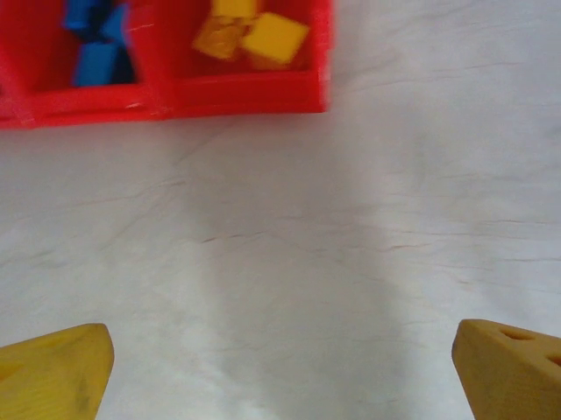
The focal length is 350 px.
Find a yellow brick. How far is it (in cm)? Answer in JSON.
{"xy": [275, 39], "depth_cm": 25.2}
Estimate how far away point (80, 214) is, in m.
0.297
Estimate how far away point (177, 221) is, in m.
0.279
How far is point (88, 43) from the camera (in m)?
0.300
